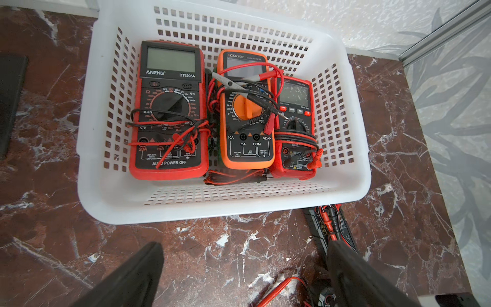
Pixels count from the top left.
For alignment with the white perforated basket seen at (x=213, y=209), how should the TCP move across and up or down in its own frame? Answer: left by 3.3 centimeters, down by 4.4 centimeters
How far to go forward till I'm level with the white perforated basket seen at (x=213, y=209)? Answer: 7.4 centimeters
